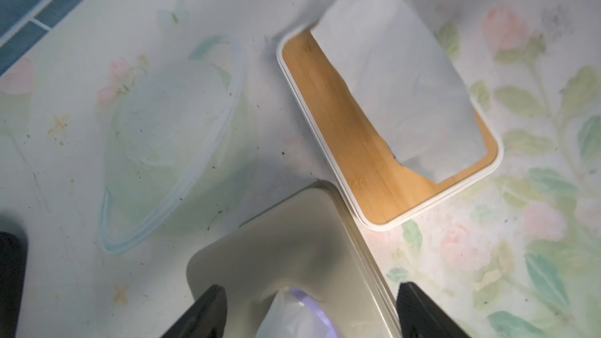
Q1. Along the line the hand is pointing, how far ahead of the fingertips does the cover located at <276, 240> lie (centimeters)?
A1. 4.1 cm.

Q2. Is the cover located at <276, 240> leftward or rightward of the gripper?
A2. Left.

